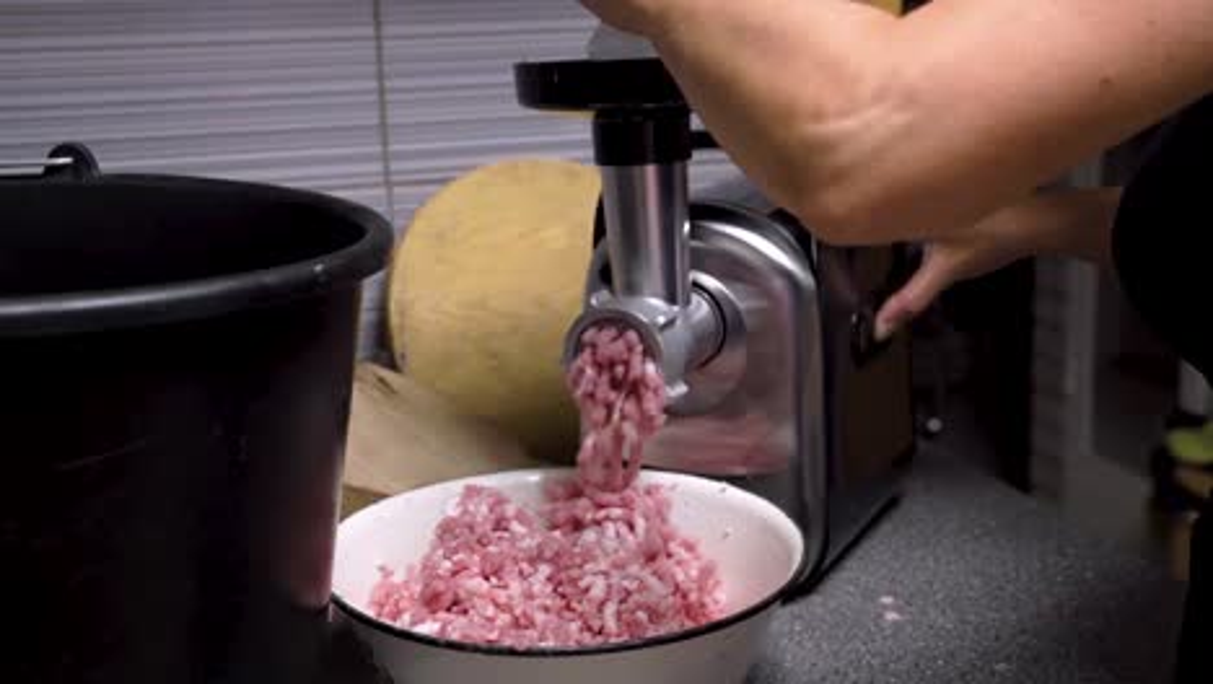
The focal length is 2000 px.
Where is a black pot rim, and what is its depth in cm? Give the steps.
Pixel: (581, 651)
Edge pixels: (348, 615), (799, 584)
Size in pixels = √((799 − 348)² + (615 − 584)²) = 452 px
Real size ≈ 22.9 cm
Distance from the camera = focal length × real size ÷ size in pixels = 2000 × 22.9 ÷ 452 = 101.3 cm
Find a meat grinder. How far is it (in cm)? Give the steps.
Pixel: (737, 314)
Edge pixels: (571, 60), (872, 522)
Size in pixels = √((872 − 571)² + (522 − 60)²) = 551 px
Real size ≈ 31.7 cm
Distance from the camera = focal length × real size ÷ size in pixels = 2000 × 31.7 ÷ 551 = 115.1 cm
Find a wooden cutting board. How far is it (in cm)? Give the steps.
Pixel: (498, 296)
Edge pixels: (491, 418), (506, 161)
Size in pixels = √((506 − 491)² + (418 − 161)²) = 257 px
Real size ≈ 17.9 cm
Distance from the camera = focal length × real size ÷ size in pixels = 2000 × 17.9 ÷ 257 = 139.3 cm
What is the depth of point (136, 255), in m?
0.967
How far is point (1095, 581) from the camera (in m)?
1.245
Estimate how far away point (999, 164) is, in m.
0.876
